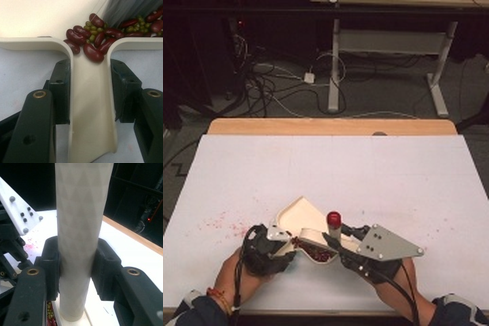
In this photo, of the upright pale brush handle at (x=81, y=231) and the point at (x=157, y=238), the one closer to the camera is the upright pale brush handle at (x=81, y=231).
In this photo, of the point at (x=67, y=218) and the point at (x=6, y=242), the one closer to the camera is the point at (x=67, y=218).
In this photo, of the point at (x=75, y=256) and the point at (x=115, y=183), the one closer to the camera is the point at (x=75, y=256).
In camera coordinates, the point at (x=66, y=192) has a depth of 6.4 cm.
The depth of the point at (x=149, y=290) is 6.2 cm.
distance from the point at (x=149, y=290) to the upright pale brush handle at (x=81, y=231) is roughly 3.8 cm
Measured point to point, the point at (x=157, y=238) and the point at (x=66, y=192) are 202.4 cm apart.
